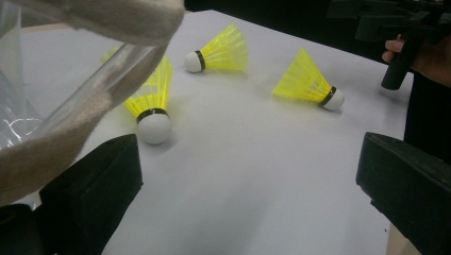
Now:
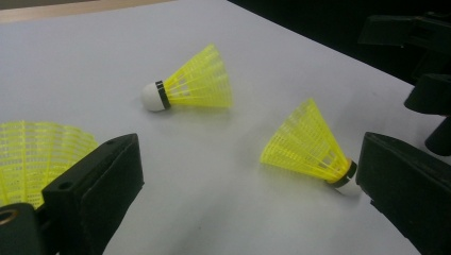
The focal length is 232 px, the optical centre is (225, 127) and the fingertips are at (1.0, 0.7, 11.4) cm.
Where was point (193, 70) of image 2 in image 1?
[220, 40]
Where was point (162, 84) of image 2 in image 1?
[199, 51]
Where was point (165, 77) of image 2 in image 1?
[200, 48]
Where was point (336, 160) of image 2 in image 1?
[322, 84]
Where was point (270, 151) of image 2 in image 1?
[278, 86]
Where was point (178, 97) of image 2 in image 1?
[211, 59]
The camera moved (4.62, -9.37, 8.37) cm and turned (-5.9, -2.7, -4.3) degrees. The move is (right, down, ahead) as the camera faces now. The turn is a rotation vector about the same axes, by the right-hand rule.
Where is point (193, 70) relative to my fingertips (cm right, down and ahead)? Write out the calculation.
Same point in image 1: (220, 40)
Lens distortion: small
With the camera's turn undone = (220, 40) rotated by (5.9, 2.7, 4.3) degrees = (239, 12)
Shift in y = 12 - 70 = -58 px
Pixels from centre = 12 - 127 = -115 px
Depth = (focal length · move down - pixels from centre · move ahead) / shift = (232 · (-9.37) - (-115) · 8.37) / (-58) = (-2173.84 - (-962.55)) / (-58) = -1211.29 / (-58) = 20.9 cm
Right of the camera = (x - centre x) · depth / focal length = (193 - 225) · 20.9 / 232 = -2.9 cm
Down from the camera = (y - centre y) · depth / focal length = (70 - 127) · 20.9 / 232 = -5.1 cm
Offset = (right, down, depth) - fingertips = (-2.9, -5.1, 20.9) - (1.0, 0.7, 11.4) = (-3.9, -5.8, 9.5) cm
If I closed now, would that point be between the fingertips? no
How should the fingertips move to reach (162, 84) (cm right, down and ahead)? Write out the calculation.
Same point in image 1: (199, 51)
Lens distortion: small
With the camera's turn undone = (199, 51) rotated by (5.9, 2.7, 4.3) degrees = (216, 22)
Shift in y = 22 - 84 = -62 px
Pixels from centre = 22 - 127 = -105 px
Depth = (focal length · move down - pixels from centre · move ahead) / shift = (232 · (-9.37) - (-105) · 8.37) / (-62) = (-2173.84 - (-878.85)) / (-62) = -1294.99 / (-62) = 20.9 cm
Right of the camera = (x - centre x) · depth / focal length = (162 - 225) · 20.9 / 232 = -5.7 cm
Down from the camera = (y - centre y) · depth / focal length = (84 - 127) · 20.9 / 232 = -3.9 cm
Offset = (right, down, depth) - fingertips = (-5.7, -3.9, 20.9) - (1.0, 0.7, 11.4) = (-6.7, -4.6, 9.5) cm
If I closed now, would that point be between the fingertips? no
